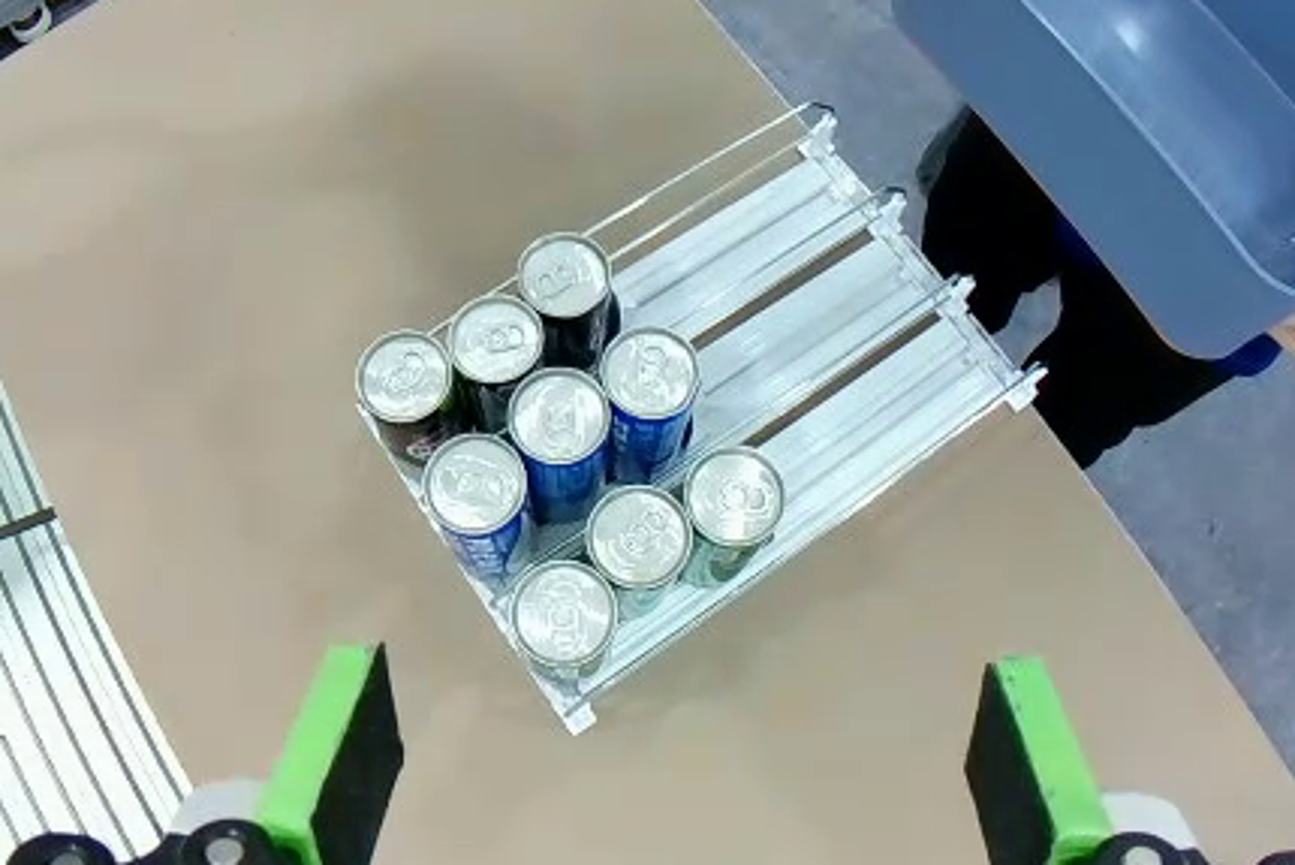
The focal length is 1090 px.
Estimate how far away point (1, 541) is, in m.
0.76
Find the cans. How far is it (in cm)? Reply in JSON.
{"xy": [564, 438], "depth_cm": 54.0}
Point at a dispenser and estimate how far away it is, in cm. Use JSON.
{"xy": [865, 272], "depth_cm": 73.7}
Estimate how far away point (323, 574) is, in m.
0.65
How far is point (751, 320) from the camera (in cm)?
71.8
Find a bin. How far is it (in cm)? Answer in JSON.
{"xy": [1182, 76], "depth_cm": 55.0}
